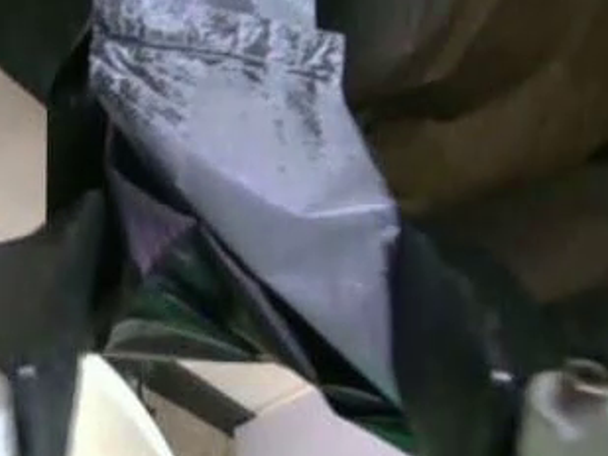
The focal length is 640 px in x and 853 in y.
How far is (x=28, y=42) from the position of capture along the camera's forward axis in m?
0.384

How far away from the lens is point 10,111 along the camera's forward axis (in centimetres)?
45.8

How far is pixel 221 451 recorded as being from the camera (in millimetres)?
883

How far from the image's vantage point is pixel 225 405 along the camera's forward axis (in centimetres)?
86.7

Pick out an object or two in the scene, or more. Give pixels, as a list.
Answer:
- bag (239,140)
